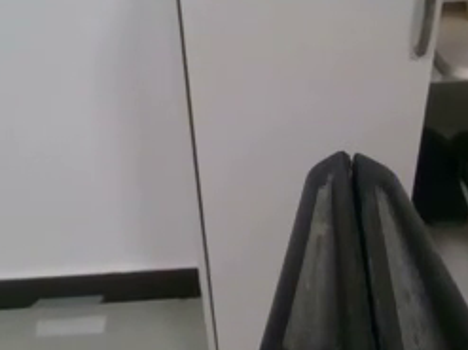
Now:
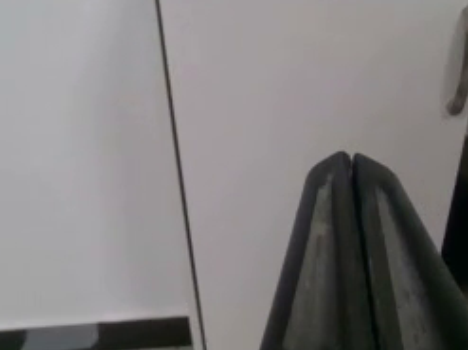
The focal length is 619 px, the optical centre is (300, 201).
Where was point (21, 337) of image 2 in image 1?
[41, 286]
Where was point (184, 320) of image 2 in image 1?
[194, 272]
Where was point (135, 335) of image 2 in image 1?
[144, 286]
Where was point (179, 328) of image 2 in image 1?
[188, 279]
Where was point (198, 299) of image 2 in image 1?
[203, 225]
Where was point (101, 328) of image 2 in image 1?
[114, 278]
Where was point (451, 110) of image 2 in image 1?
[417, 52]
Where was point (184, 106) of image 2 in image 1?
[194, 45]
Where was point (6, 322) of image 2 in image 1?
[27, 271]
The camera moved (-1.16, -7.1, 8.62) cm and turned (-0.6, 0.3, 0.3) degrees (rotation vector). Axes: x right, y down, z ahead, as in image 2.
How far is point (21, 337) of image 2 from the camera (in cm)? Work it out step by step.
Match in image 1: (41, 286)
Lens distortion: small
Corrected for the turn = (41, 286) rotated by (0.6, -0.3, -0.3) degrees = (38, 281)
Parallax in y = 281 - 337 = -56 px
Pixels from centre = 281 - 201 = 80 px
Depth = (focal length * move down - pixels from centre * move ahead) / parallax = (619 * (-7.1) - 80 * 8.62) / (-56) = (-4394.9 - 689.6) / (-56) = -5084.5 / (-56) = 90.8 cm
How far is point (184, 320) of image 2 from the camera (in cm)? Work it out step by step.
Match in image 1: (194, 272)
Lens distortion: small
Corrected for the turn = (194, 272) rotated by (0.6, -0.3, -0.3) degrees = (191, 266)
Parallax in y = 266 - 320 = -54 px
Pixels from centre = 266 - 201 = 65 px
Depth = (focal length * move down - pixels from centre * move ahead) / parallax = (619 * (-7.1) - 65 * 8.62) / (-54) = (-4394.9 - 560.3) / (-54) = -4955.2 / (-54) = 91.8 cm
